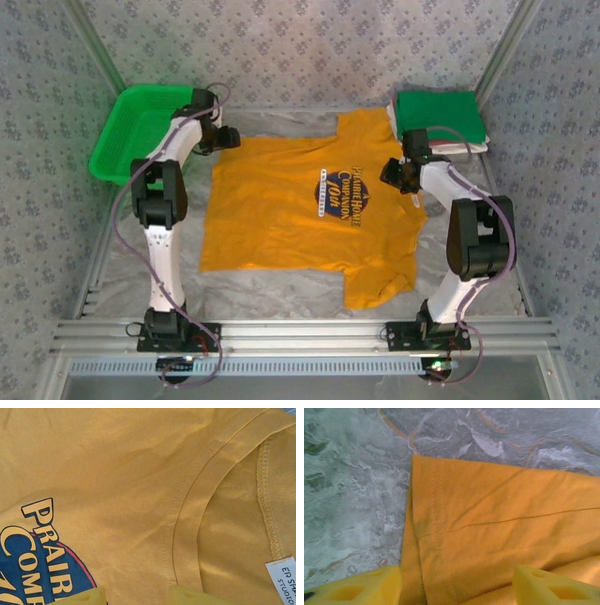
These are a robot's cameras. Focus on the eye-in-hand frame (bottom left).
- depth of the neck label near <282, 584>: 12.6 centimetres
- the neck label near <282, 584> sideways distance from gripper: right 9.4 centimetres
